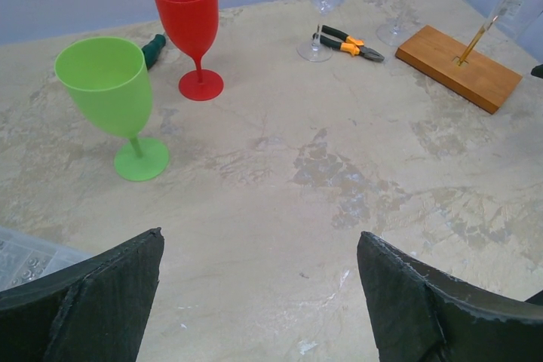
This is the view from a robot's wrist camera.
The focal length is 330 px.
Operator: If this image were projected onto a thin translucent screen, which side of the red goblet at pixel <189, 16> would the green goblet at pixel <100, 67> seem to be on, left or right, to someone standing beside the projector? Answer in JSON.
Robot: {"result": "left"}
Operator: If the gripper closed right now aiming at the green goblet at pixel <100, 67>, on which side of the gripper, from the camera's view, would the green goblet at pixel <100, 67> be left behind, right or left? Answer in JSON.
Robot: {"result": "left"}
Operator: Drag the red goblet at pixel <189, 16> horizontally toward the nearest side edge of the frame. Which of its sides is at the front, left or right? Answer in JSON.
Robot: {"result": "left"}
